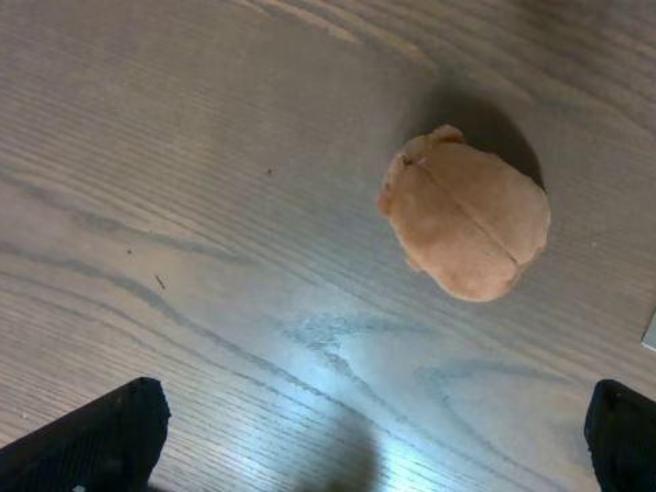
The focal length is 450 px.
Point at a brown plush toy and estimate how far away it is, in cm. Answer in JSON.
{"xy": [465, 207], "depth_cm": 24.8}
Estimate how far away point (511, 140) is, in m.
0.321
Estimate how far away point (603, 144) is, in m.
0.315
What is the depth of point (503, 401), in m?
0.328
